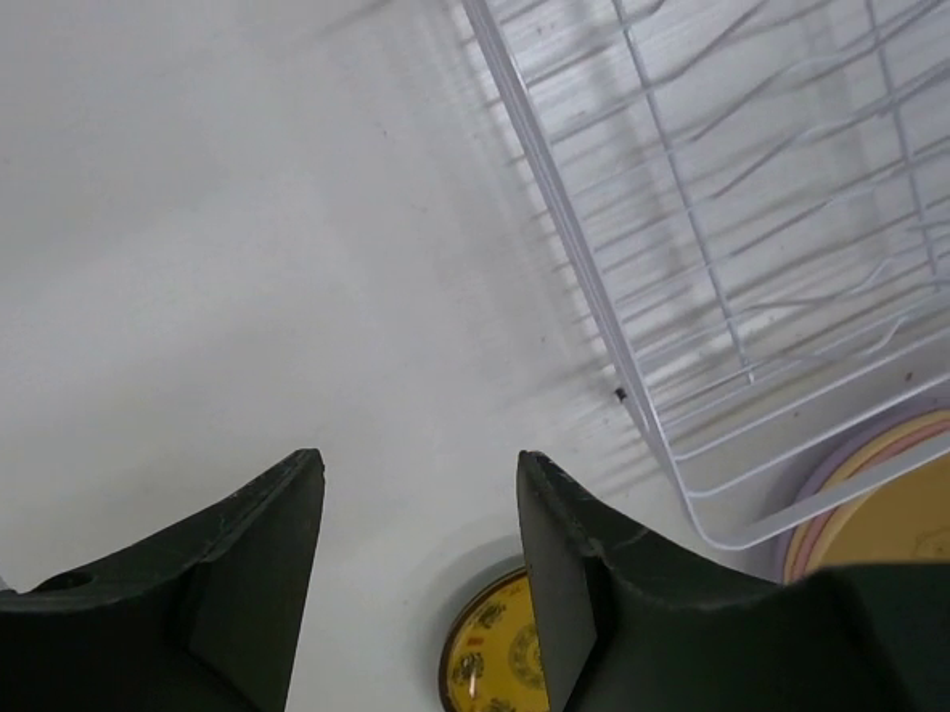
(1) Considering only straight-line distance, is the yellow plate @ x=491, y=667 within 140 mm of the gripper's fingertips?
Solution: no
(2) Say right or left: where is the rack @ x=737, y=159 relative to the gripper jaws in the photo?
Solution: right
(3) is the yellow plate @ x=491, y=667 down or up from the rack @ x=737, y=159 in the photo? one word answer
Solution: down
